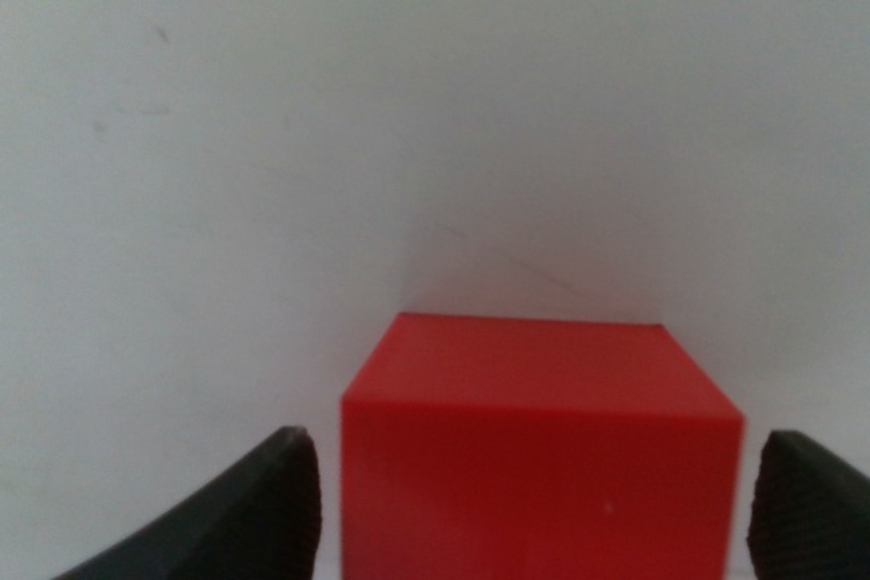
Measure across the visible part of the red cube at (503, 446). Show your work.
Real size ≈ 6.0 cm
Opposite edges: (342, 446), (741, 446)
Size in the image = 741 - 342 = 399 px
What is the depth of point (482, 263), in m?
0.14
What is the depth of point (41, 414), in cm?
15.6
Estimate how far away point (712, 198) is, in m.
0.14
